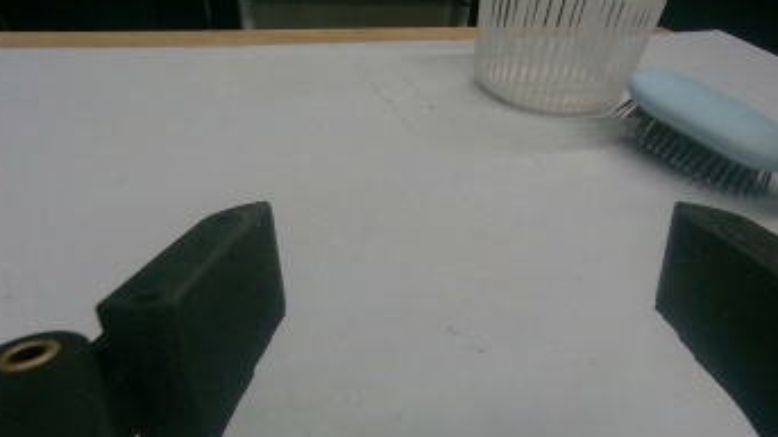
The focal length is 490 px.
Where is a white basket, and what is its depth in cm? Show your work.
Position in the image: (561, 41)
Edges: (477, 53), (640, 53)
Apparent size = 640 - 477 = 163 px
Physical size ≈ 11.8 cm
Depth = focal length × physical size / apparent size = 490 × 11.8 / 163 = 35.5 cm
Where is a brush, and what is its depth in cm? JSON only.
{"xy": [722, 143], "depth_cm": 30.0}
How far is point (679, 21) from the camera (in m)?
0.795
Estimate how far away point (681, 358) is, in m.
0.201
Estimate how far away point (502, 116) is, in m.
0.356
